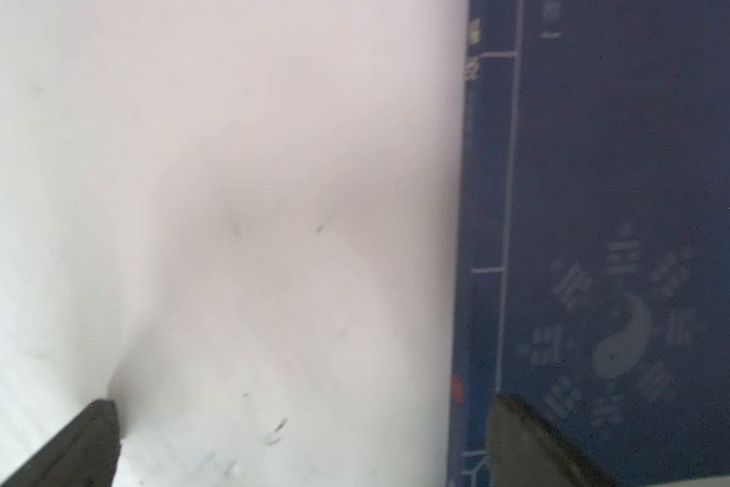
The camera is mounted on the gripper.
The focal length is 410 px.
Is the book leftwards compared to the claw? Yes or no?

no

To aim straight at the book, how far up or down in the tool frame should the gripper travel?

4.3 cm up

Given the gripper's current pointing direction, how far ahead of the fingertips is the book?

about 3.7 cm

